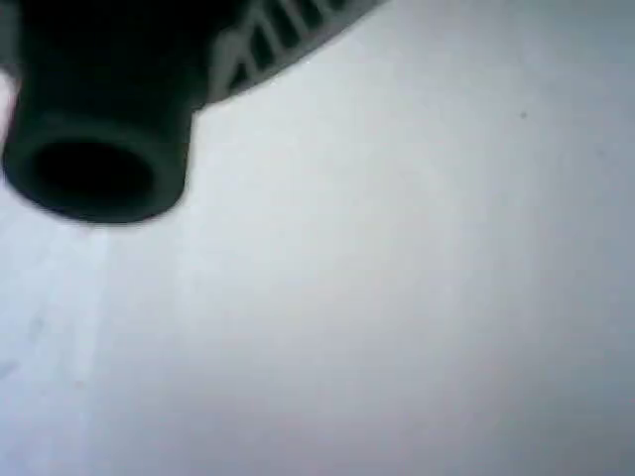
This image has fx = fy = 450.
How far from the camera would you say the point at (271, 108) is? I need it in inches. Number only. 7.8
depth of the point at (170, 260)
I need it in inches. Number only. 8.4
Could you estimate how far the point at (456, 234) is from the camera? I need it in inches. Number only. 8.3
What distance is the point at (423, 317) from the camera at? I need it in inches. Number only. 8.7
I want to know how far the point at (276, 107) is from the camera. I need it in inches. Number only. 7.8
Depth estimate for the point at (135, 384), please. I need it in inches. Number only. 9.1
